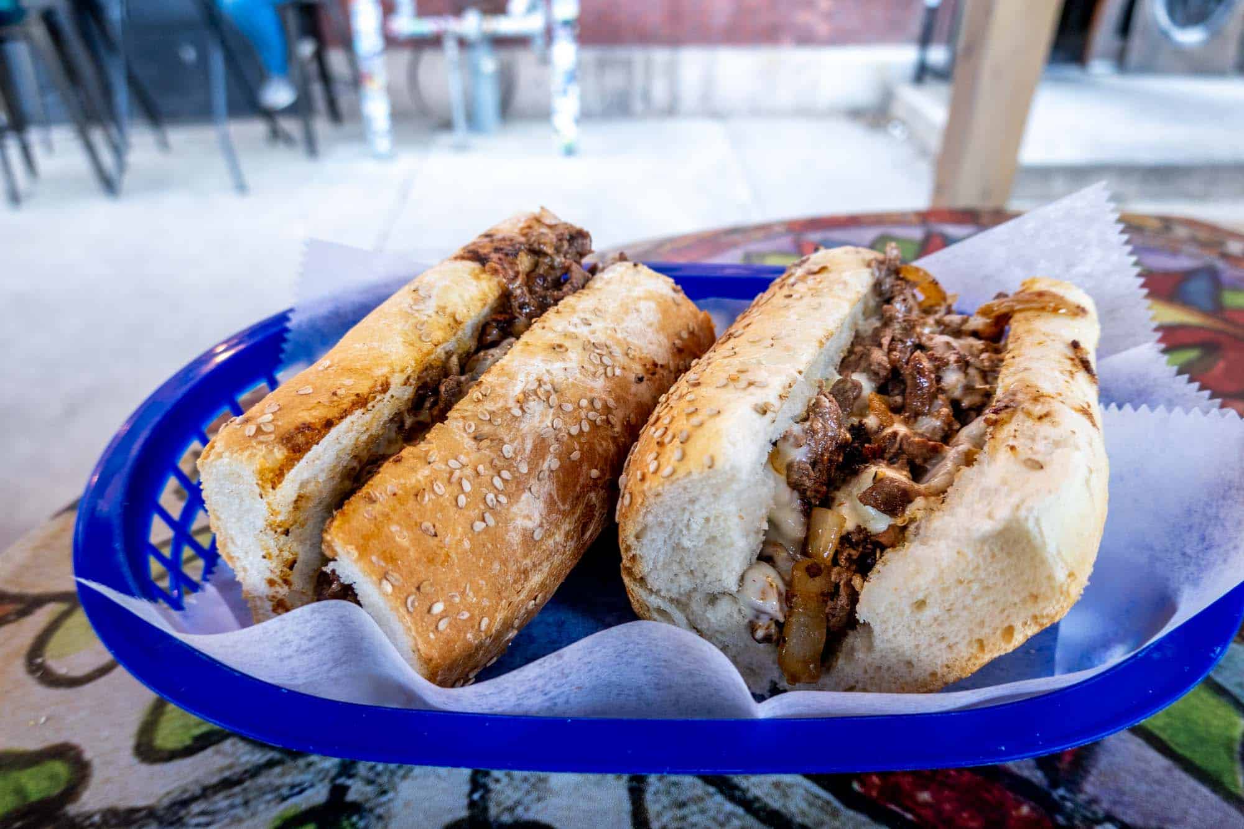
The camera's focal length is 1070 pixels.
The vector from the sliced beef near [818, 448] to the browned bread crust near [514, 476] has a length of 72 millimeters.
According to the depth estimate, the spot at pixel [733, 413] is 234 millimeters from the camera.
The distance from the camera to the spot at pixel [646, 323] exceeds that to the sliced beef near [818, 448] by 60 millimeters.
